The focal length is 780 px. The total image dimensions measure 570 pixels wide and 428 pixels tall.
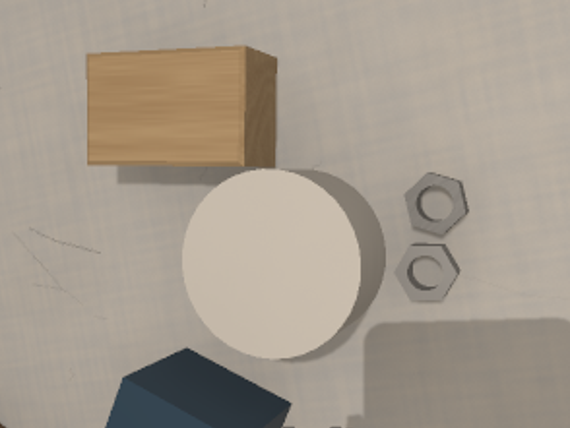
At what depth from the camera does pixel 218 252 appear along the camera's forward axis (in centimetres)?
22.5

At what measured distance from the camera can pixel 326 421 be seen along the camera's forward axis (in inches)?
9.85

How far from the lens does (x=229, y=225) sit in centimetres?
22.4

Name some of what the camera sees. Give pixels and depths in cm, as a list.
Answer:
- nut (410, 279): 23.1 cm
- cap (282, 260): 21.9 cm
- block (183, 107): 23.0 cm

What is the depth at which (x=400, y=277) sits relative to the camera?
9.09 inches

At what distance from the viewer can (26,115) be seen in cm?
28.4

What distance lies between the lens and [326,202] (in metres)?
0.214

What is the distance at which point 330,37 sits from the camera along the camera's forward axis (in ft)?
0.798
